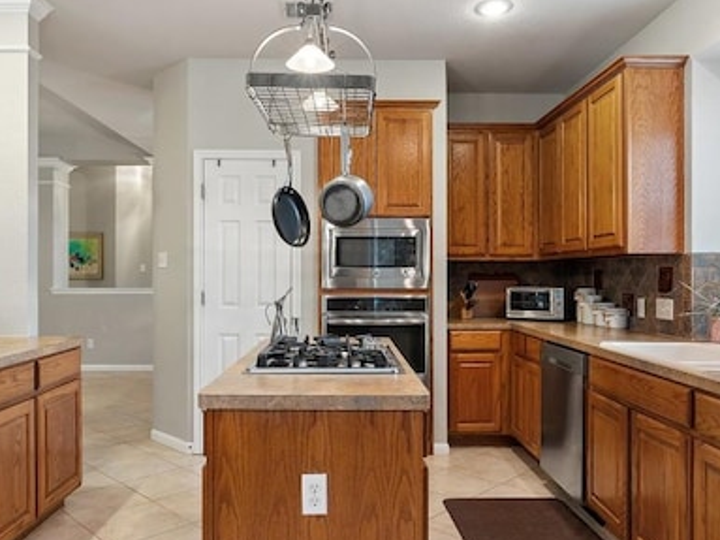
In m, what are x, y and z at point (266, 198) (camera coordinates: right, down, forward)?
(-0.65, -0.49, 3.93)

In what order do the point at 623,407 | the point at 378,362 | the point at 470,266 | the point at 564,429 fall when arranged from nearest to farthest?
the point at 378,362
the point at 623,407
the point at 564,429
the point at 470,266

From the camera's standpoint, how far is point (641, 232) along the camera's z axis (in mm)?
3067

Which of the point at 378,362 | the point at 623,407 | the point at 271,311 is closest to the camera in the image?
the point at 378,362

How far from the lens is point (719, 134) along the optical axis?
2994 mm

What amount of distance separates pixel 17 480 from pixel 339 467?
65.4 inches

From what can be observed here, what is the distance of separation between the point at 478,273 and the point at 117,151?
4642 mm

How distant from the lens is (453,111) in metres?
4.69

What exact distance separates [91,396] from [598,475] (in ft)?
15.6

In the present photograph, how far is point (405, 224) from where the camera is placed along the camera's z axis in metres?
3.78

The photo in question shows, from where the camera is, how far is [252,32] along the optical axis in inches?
137

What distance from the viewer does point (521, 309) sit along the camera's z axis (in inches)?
166

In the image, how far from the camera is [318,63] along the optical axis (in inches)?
71.4

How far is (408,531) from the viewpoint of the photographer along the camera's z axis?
1.61m

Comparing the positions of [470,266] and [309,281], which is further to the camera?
[470,266]

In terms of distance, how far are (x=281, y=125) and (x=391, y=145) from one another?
170 cm

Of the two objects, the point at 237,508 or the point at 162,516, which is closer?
the point at 237,508

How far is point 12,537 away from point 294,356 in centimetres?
152

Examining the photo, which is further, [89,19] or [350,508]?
[89,19]

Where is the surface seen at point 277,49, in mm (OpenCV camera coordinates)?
(-549, -1450, 3790)

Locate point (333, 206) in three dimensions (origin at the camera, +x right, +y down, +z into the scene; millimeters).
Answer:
(-114, -271, 2438)

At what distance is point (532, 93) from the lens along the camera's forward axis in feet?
15.4

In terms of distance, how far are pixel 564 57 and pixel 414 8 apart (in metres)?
1.31
